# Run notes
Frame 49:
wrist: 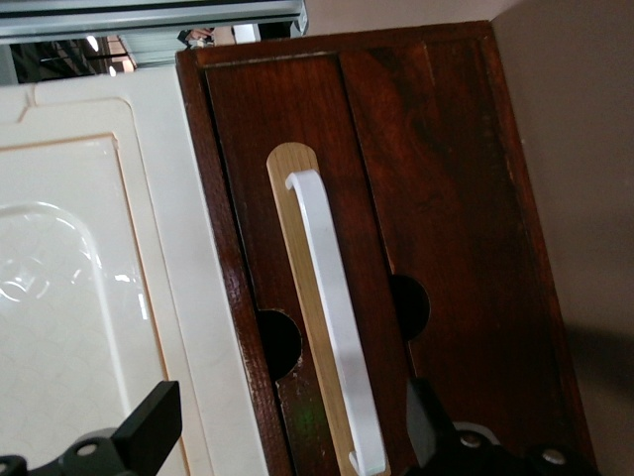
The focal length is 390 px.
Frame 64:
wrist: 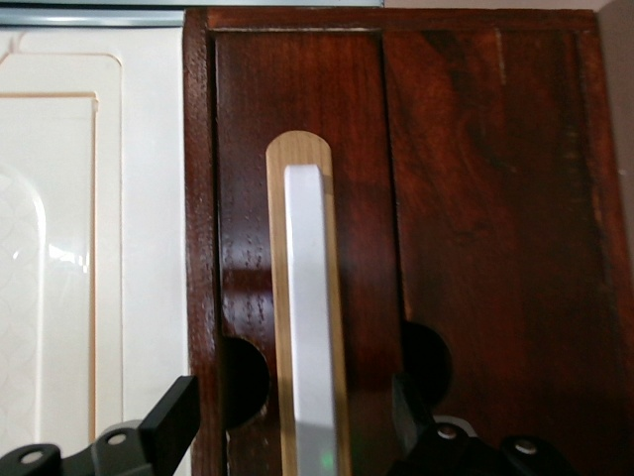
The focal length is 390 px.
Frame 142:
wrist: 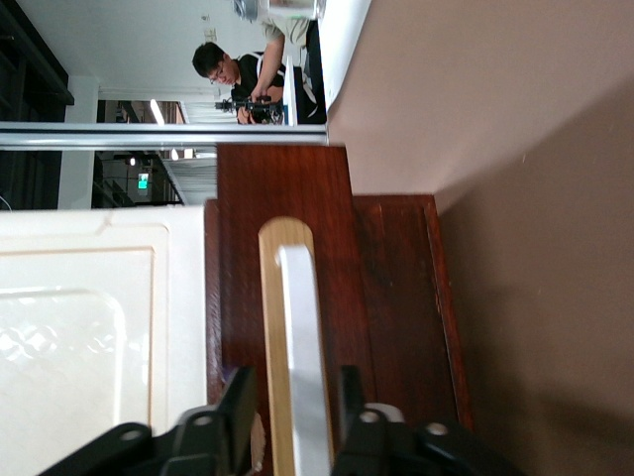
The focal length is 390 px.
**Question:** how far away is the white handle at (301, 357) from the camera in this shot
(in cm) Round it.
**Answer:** 13 cm

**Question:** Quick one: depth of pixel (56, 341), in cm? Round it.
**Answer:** 29 cm

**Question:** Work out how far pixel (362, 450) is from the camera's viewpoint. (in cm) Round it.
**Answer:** 9 cm

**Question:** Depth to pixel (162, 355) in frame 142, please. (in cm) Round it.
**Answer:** 29 cm

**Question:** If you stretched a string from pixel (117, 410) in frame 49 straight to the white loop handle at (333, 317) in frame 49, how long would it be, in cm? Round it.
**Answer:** 13 cm

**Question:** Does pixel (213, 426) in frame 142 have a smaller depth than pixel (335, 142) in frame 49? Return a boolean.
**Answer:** True

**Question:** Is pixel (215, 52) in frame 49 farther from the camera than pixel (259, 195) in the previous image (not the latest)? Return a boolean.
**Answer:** True

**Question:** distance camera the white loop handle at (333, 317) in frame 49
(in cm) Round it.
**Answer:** 19 cm

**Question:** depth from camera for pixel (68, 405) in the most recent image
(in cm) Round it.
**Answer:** 28 cm

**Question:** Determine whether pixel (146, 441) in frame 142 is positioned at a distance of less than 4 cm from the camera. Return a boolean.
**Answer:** False

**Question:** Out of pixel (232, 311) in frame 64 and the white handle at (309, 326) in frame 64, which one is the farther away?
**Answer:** Pixel (232, 311) in frame 64

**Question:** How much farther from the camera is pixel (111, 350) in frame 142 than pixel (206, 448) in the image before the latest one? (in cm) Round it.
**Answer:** 12 cm

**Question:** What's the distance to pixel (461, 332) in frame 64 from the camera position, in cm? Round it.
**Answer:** 17 cm

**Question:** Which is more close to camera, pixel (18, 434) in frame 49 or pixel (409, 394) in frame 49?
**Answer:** Pixel (409, 394) in frame 49

